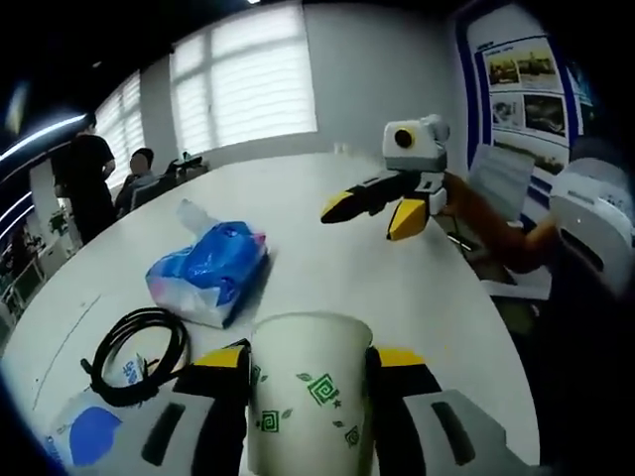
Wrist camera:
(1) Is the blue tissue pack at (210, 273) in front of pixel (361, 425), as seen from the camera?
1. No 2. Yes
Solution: 1
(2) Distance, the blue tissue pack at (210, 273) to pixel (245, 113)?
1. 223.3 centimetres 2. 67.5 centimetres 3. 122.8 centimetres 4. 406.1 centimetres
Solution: 1
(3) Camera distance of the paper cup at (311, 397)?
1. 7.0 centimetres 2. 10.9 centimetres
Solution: 1
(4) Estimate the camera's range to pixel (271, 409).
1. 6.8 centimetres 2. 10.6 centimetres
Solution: 1
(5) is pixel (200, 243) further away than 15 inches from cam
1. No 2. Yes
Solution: 1
